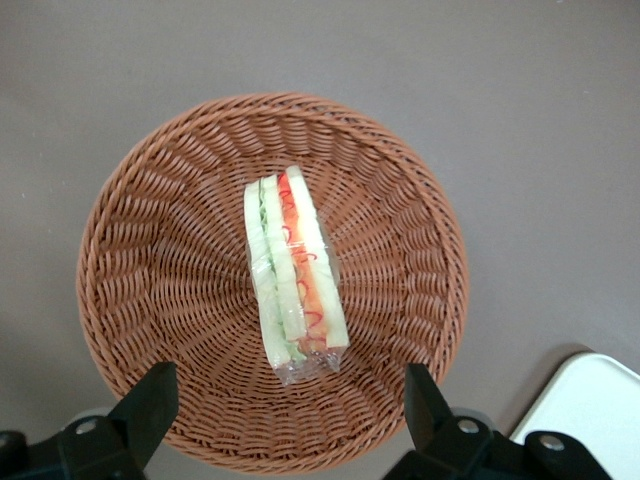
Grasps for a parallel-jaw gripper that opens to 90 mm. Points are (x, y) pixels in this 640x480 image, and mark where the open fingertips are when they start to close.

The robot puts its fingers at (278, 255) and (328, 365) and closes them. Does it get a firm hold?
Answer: No

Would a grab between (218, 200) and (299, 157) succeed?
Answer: No

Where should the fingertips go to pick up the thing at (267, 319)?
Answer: [[238, 282], [346, 247]]

